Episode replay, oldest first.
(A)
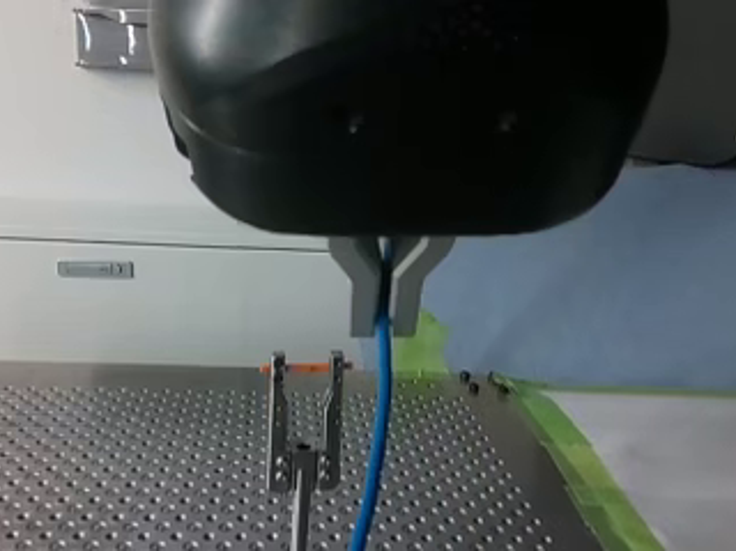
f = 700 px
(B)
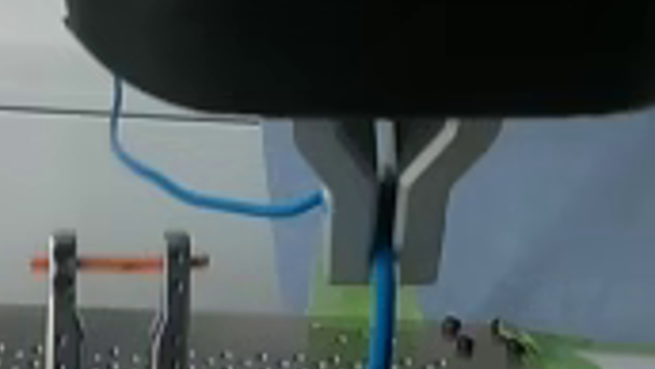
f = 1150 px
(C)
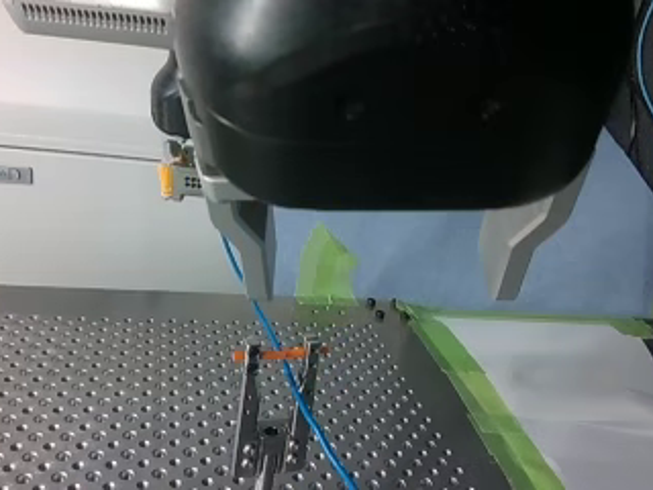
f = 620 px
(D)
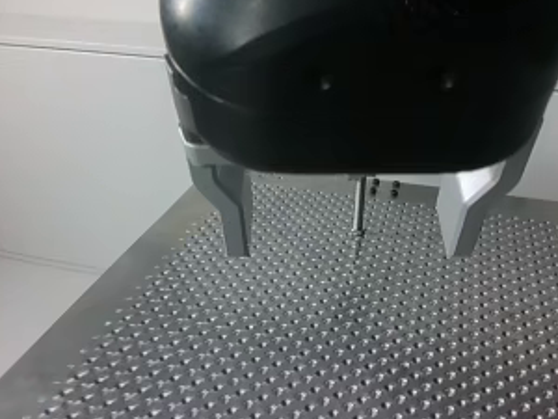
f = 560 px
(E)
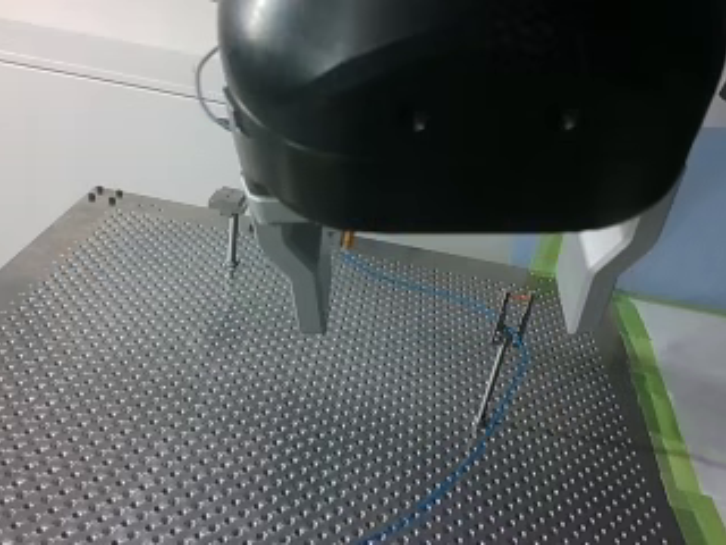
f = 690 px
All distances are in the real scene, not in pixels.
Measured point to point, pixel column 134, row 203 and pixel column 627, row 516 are 812 millimeters apart.
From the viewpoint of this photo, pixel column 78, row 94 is 1505 millimeters away.
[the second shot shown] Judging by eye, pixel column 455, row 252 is 926 millimeters from the camera.
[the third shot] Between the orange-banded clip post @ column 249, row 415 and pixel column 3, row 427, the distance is 257 millimeters.
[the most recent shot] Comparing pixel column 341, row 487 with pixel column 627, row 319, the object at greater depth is pixel column 627, row 319.
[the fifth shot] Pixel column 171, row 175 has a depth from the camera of 1572 millimeters.
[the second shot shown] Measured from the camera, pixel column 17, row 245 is 1114 millimeters away.
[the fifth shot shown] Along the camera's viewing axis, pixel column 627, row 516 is 658 millimeters out.
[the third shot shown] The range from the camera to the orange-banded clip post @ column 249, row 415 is 250 millimeters.
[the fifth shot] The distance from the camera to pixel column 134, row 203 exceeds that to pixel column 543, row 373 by 227 millimeters.
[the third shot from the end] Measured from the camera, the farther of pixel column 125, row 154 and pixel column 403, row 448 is pixel column 125, row 154.
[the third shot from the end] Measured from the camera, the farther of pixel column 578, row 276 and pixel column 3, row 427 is pixel column 578, row 276.
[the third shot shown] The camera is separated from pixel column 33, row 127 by 1060 millimeters.
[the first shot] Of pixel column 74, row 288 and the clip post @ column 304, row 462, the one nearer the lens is the clip post @ column 304, row 462.
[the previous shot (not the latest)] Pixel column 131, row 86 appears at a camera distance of 1410 millimeters.
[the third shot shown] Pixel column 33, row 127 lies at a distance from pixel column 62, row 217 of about 163 millimeters.
